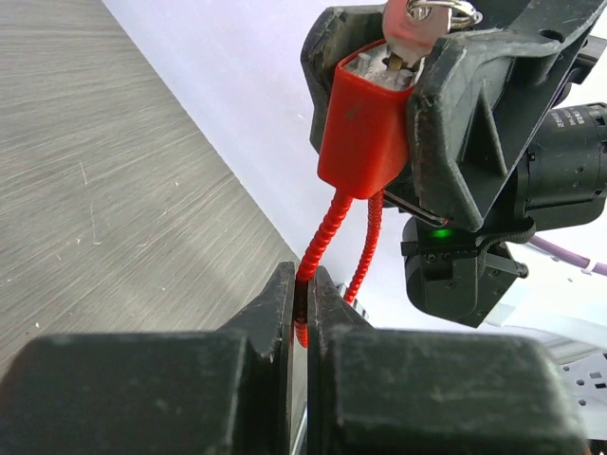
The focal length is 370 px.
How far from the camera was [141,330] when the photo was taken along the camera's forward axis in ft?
1.180

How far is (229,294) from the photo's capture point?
0.475 meters

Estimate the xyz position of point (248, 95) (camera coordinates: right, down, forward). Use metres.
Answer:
(-0.088, -0.217, 0.601)

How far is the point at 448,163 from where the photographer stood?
8.8 cm

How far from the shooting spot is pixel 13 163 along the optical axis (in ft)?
1.098

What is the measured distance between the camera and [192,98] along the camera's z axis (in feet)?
2.006

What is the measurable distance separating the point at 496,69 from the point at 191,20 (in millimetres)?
595

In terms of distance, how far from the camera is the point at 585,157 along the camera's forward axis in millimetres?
201

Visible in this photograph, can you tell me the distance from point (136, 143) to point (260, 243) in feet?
0.739

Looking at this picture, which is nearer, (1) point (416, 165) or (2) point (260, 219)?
(1) point (416, 165)

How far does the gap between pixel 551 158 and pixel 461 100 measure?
0.161 metres

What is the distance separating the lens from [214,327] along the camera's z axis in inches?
17.03

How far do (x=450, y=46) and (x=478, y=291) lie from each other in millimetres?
216

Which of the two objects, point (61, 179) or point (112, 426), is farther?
point (61, 179)

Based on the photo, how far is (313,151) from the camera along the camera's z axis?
0.616 metres

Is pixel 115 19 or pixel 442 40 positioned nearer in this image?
pixel 442 40

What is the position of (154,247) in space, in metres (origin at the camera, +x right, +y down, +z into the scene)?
(-0.167, 0.021, 0.415)
